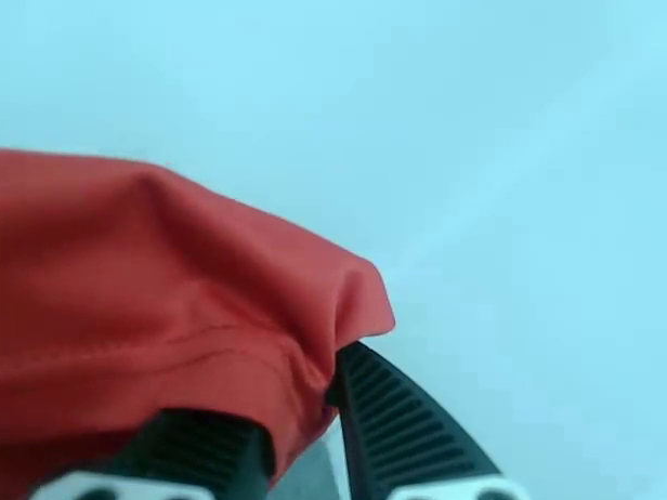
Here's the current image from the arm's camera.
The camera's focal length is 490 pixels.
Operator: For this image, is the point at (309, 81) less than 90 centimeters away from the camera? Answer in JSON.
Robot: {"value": true}
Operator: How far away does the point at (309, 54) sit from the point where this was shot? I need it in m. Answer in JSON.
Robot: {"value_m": 0.462}
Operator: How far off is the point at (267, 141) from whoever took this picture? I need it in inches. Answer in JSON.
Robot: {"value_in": 18.6}
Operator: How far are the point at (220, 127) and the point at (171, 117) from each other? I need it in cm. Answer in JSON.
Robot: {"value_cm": 4.9}
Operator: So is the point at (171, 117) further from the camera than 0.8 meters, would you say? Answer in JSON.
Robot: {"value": false}
